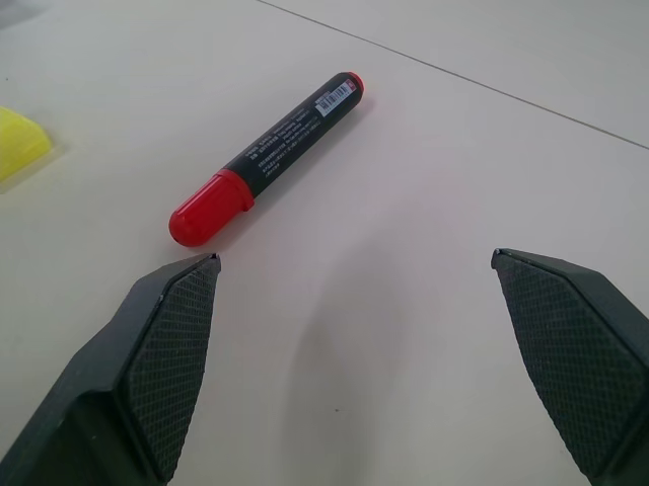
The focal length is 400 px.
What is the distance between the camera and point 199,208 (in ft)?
0.480

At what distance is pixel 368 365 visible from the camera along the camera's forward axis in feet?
0.433

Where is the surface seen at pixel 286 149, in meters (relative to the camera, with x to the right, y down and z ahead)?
(-0.014, -0.040, 0.173)

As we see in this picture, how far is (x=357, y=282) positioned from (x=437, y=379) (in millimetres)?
43

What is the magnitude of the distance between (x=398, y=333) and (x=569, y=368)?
71 mm

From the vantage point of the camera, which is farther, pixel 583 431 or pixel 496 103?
pixel 496 103

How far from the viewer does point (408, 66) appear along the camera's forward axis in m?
0.241

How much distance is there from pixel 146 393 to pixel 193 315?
0.022m

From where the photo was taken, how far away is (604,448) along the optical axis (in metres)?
0.063

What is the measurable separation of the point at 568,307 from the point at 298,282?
0.094m

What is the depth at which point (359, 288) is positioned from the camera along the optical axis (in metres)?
0.149

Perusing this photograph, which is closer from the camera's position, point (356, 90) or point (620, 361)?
point (620, 361)

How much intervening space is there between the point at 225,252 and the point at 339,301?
48 mm

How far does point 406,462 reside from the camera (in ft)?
0.377

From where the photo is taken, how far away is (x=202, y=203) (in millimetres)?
147

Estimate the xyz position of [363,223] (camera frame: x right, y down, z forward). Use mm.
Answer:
(19, -8, 170)

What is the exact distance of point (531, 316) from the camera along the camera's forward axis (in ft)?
0.275

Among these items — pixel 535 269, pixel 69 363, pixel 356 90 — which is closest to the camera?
pixel 69 363

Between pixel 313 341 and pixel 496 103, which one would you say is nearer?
pixel 313 341

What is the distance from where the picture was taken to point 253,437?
0.376ft

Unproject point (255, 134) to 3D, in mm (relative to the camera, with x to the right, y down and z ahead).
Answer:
(-32, -54, 199)

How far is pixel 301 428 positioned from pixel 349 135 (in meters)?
0.139

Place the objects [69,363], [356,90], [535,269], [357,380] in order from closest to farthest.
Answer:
1. [69,363]
2. [535,269]
3. [357,380]
4. [356,90]
